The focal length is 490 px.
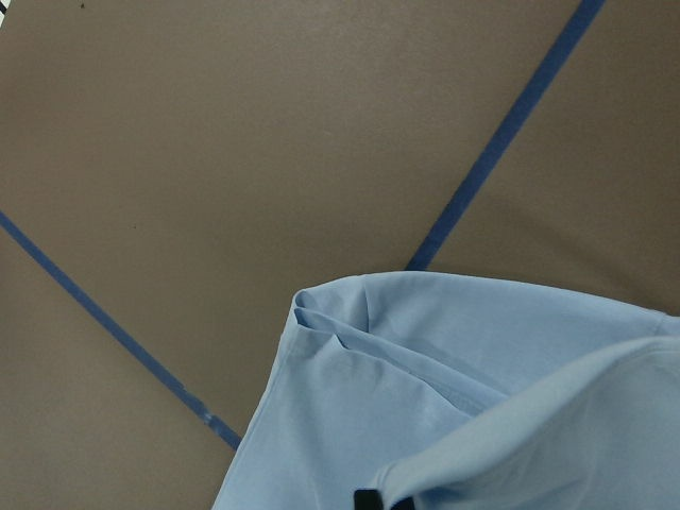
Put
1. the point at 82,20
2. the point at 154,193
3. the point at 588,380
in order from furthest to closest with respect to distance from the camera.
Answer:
the point at 82,20 > the point at 154,193 > the point at 588,380

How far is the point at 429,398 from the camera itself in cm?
27.7

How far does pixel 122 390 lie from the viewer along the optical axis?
362mm

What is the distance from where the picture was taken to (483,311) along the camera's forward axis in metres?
0.264

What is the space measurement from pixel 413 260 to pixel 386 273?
0.68 inches

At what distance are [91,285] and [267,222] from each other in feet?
0.524

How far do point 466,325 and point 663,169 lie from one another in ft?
0.398

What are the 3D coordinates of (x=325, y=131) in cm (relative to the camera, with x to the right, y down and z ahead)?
(-1.0, -7.4, 29.8)

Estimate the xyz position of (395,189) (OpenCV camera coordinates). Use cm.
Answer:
(3.1, -3.6, 28.0)

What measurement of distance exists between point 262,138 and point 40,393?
27.9 centimetres

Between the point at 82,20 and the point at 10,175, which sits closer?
the point at 82,20

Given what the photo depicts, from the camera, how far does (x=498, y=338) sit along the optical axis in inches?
10.32

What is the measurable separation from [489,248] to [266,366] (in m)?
0.158

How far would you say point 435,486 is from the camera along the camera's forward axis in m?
0.188

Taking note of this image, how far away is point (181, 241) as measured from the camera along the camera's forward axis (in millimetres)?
341

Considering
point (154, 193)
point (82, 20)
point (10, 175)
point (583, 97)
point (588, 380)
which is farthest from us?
point (10, 175)

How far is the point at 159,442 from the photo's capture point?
0.349 meters

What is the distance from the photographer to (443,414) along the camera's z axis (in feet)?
0.899

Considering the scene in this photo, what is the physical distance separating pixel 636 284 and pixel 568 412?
0.073m

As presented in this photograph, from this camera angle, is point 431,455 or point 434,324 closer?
point 431,455

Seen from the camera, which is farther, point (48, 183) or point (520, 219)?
point (48, 183)

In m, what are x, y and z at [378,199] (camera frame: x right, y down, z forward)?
(0.022, -0.031, 0.284)

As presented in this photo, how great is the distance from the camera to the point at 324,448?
0.302 meters
